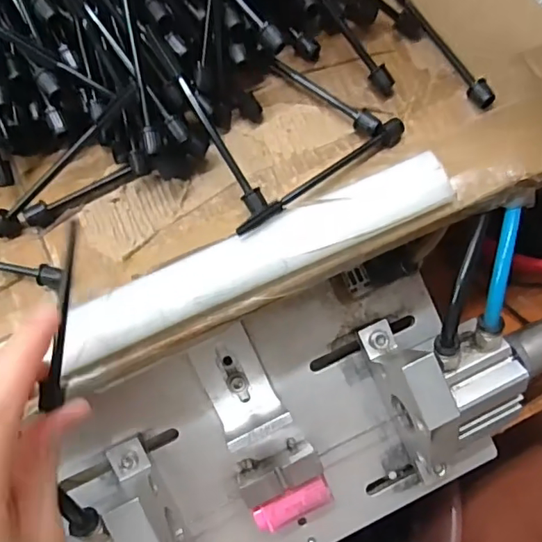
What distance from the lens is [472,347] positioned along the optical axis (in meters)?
0.289

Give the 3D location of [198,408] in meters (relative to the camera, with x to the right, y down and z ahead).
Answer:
(-0.044, 0.086, 0.320)

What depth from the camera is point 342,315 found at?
337 mm

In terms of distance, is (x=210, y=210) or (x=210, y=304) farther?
(x=210, y=210)

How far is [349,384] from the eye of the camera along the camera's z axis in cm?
33.2

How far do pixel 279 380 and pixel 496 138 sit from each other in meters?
0.184

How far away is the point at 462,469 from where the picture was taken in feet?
1.088

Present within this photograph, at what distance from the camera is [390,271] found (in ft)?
1.027

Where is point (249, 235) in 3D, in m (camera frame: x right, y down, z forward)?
(-0.009, -0.015, 0.249)

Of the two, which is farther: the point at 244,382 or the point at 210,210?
the point at 244,382

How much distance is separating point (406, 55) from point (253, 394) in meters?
0.211

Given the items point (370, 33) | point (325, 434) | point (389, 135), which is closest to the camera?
point (389, 135)

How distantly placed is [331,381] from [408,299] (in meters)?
0.074

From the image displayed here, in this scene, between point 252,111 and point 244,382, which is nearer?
point 252,111

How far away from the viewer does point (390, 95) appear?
0.933 feet

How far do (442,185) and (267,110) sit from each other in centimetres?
9.9

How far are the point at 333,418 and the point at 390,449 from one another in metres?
0.043

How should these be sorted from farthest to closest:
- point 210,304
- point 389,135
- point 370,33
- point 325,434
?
point 325,434, point 370,33, point 389,135, point 210,304

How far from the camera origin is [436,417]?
27.0 centimetres

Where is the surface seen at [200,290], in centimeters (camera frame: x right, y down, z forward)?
(-3.2, 1.0, 24.4)

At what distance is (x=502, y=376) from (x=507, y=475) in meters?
0.266

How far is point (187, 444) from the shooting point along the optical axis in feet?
1.049

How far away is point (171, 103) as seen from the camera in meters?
0.263
